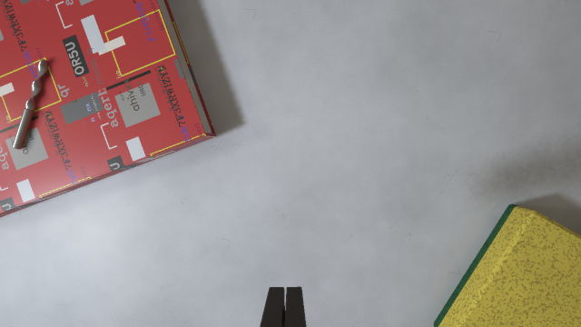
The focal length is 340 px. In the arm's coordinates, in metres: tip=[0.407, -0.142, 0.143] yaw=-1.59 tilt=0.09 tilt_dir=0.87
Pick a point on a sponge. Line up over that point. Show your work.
Sponge: at (520, 277)
Where the gripper would land: (302, 229)
Gap right in the image ~ 0.129 m
Gap up in the image ~ -0.022 m
Image right, in the arm's axes = (cos(yaw), sin(yaw)) = (cos(-1.59), sin(-1.59)) = (-0.019, -1.000)
Image up, in the arm's axes = (-sin(yaw), cos(yaw)) = (1.000, -0.019)
Move = gap right * image right + gap up * image up = 0.129 * (-0.019, -1.000) + (-0.022) * (1.000, -0.019) = (-0.024, -0.129) m
Goal = tip + move = (0.407, -0.142) + (-0.024, -0.129) = (0.383, -0.271) m
Length of the move = sqrt((-0.024)**2 + (-0.129)**2) = 0.131 m
Already lined up (within 0.02 m)? 0.131 >= 0.02, so no
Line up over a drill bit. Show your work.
Drill bit: at (30, 107)
Where the gripper would land: (302, 229)
Gap right in the image ~ -0.173 m
Gap up in the image ~ 0.087 m
Image right, in the arm's axes = (cos(yaw), sin(yaw)) = (cos(-1.59), sin(-1.59)) = (-0.019, -1.000)
Image up, in the arm's axes = (-sin(yaw), cos(yaw)) = (1.000, -0.019)
Move = gap right * image right + gap up * image up = -0.173 * (-0.019, -1.000) + 0.087 * (1.000, -0.019) = (0.090, 0.171) m
Goal = tip + move = (0.407, -0.142) + (0.090, 0.171) = (0.497, 0.029) m
Length of the move = sqrt(0.090**2 + 0.171**2) = 0.193 m
Already lined up (within 0.02 m)? 0.193 >= 0.02, so no
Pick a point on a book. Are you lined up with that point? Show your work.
Book: at (92, 94)
Where the gripper would land: (302, 229)
Gap right in the image ~ -0.133 m
Gap up in the image ~ 0.094 m
Image right, in the arm's axes = (cos(yaw), sin(yaw)) = (cos(-1.59), sin(-1.59)) = (-0.019, -1.000)
Image up, in the arm's axes = (-sin(yaw), cos(yaw)) = (1.000, -0.019)
Move = gap right * image right + gap up * image up = -0.133 * (-0.019, -1.000) + 0.094 * (1.000, -0.019) = (0.097, 0.131) m
Goal = tip + move = (0.407, -0.142) + (0.097, 0.131) = (0.504, -0.011) m
Length of the move = sqrt(0.097**2 + 0.131**2) = 0.163 m
Lined up (within 0.02 m)? 0.163 >= 0.02, so no
